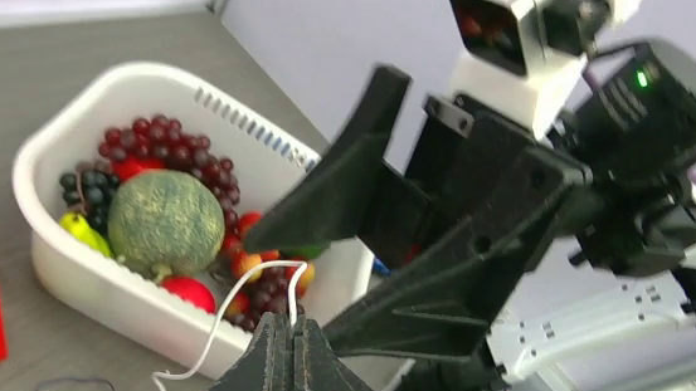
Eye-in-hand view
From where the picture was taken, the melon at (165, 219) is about 47.7 centimeters away.
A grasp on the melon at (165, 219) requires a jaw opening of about 11.6 centimeters.
